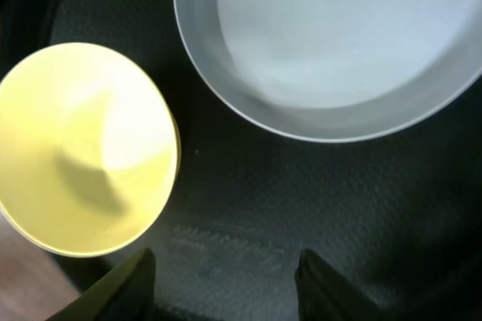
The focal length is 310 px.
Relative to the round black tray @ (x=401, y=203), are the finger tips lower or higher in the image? Lower
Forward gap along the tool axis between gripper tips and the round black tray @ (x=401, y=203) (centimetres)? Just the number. 8.4
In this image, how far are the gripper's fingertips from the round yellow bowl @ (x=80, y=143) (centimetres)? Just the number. 16.3
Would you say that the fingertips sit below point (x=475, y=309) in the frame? No
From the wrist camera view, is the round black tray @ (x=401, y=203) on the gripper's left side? No
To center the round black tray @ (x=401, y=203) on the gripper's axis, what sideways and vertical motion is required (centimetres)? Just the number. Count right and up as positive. [10.9, -3.5]
